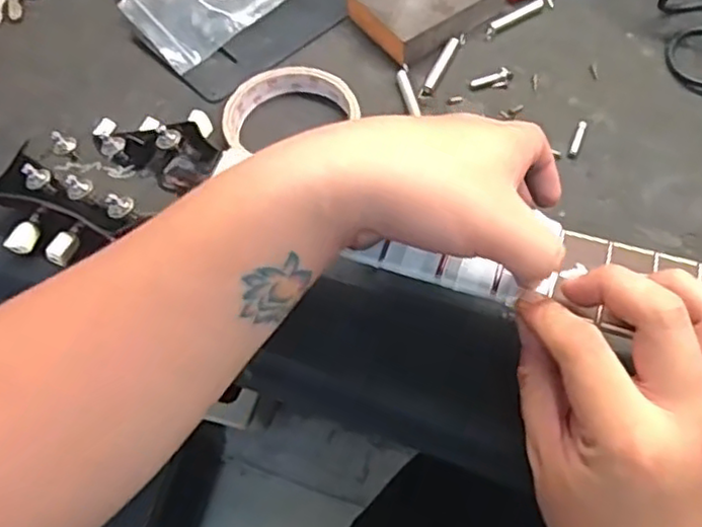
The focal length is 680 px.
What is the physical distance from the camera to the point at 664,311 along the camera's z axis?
26.6 cm

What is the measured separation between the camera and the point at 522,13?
19.76 inches

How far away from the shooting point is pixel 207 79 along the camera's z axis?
492 mm

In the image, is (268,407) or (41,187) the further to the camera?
(268,407)

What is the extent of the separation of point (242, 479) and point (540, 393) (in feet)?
2.850

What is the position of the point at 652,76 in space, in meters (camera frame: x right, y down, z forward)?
(0.224, -0.139, 0.470)

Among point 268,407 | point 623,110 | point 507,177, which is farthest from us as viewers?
point 268,407

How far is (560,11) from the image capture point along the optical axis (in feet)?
1.656

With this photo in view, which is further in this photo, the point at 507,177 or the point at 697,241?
the point at 697,241

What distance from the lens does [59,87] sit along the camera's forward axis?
1.612 ft

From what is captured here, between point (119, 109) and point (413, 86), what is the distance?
199mm

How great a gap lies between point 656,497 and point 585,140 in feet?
0.838

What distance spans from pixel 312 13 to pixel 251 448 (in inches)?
30.37

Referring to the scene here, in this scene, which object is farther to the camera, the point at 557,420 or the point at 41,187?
the point at 41,187

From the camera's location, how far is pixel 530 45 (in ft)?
1.606

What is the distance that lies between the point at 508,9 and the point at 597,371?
0.340m

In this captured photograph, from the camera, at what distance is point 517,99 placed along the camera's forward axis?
46.9 cm

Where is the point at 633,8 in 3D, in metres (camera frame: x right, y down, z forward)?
(0.224, -0.202, 0.499)

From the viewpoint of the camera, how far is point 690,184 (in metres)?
0.420

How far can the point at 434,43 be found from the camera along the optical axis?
488 mm

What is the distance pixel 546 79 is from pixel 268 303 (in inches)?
11.56

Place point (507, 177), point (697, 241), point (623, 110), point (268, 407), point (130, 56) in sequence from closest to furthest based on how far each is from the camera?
point (507, 177) < point (697, 241) < point (623, 110) < point (130, 56) < point (268, 407)

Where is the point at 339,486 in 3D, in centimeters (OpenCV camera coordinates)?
(-1.0, 34.2, 109.5)
